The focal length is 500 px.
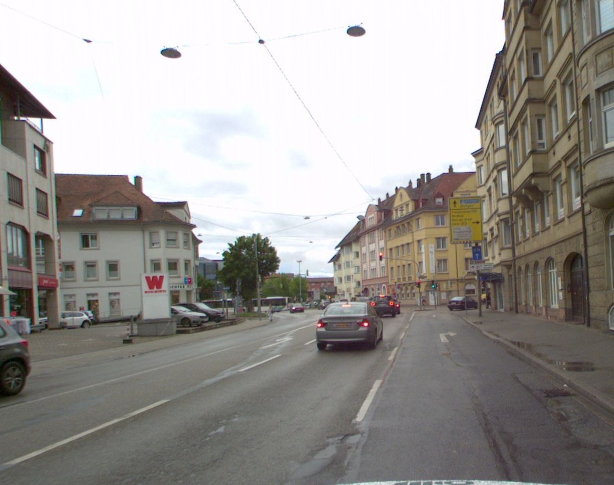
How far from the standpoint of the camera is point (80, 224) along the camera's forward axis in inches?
2445

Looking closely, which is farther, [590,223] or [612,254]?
[590,223]

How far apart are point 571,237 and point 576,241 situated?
0.67m

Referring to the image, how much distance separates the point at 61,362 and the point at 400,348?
11478 mm

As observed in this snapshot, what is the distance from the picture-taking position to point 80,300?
61.7m

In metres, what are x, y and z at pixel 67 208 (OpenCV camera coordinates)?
(-25.45, -3.33, 64.45)

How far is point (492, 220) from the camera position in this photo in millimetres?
38363

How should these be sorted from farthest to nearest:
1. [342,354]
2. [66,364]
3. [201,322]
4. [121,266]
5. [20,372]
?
[121,266] → [201,322] → [66,364] → [342,354] → [20,372]

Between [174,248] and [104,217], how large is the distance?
26.1 ft

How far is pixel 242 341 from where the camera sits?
68.8 ft

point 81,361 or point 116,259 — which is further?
point 116,259

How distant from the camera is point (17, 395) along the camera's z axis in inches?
432

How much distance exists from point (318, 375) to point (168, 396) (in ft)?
8.71

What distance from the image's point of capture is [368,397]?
7338 mm

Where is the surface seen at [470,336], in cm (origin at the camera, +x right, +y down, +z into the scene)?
(586, 329, 1683)

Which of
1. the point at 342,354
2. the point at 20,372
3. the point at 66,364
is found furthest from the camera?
the point at 66,364

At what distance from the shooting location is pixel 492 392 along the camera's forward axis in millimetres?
7044

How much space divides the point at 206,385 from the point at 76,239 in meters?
57.6

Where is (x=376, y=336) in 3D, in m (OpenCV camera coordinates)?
(2.17, 2.81, 14.86)

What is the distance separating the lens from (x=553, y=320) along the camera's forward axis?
20.0 meters

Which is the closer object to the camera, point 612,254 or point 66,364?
point 612,254

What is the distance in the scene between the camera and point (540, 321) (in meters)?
20.6

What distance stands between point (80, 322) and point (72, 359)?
28.6 metres
